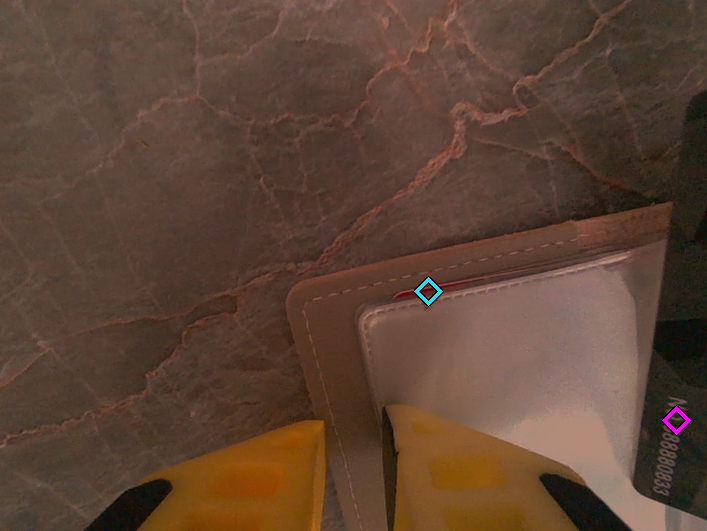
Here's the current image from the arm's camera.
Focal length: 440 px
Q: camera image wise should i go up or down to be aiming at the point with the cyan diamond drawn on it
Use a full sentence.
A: From the wrist cam's viewpoint, getting the tool on the point with the cyan diamond drawn on it means going up.
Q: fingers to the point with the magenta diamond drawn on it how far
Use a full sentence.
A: Right now, the point with the magenta diamond drawn on it is 2.6 inches from the gripper tips.
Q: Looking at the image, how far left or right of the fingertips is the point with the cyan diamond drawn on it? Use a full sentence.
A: To be in line with the point with the cyan diamond drawn on it, the fingertips should slide 0.6 inches to the right.
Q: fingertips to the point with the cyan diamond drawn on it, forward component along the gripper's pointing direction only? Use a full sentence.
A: Only counting the approach direction, the point with the cyan diamond drawn on it is forward of the fingertip plane by 0.3 inches.
